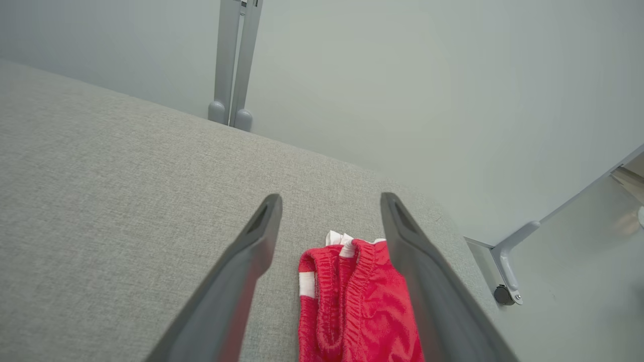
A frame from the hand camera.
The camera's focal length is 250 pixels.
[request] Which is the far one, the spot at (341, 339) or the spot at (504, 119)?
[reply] The spot at (504, 119)
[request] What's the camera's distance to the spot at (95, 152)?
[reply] About 23.0 cm
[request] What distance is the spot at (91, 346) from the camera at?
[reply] About 14.0 cm
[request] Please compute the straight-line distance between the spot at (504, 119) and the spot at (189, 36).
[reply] About 78.0 cm
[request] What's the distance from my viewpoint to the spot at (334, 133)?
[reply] About 67.7 cm
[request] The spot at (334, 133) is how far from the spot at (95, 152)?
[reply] About 52.3 cm
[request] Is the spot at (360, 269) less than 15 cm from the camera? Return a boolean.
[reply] False
